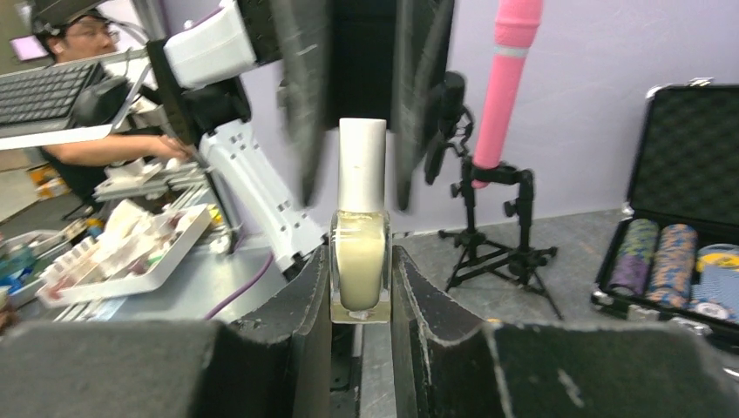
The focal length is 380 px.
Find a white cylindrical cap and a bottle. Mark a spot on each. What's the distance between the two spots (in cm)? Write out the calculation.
White cylindrical cap: at (362, 134), depth ≈ 12.0 cm
Bottle: at (360, 243), depth ≈ 11.7 cm
Difference across the image ≈ 3.4 cm
Depth difference = 12.0 - 11.7 = 0.3 cm
Total distance = √(difference across the image² + depth difference²) = √(3.4² + 0.3²) = 3.4 cm
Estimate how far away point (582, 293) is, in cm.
53.5
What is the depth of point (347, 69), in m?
0.174
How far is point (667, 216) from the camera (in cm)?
58.8
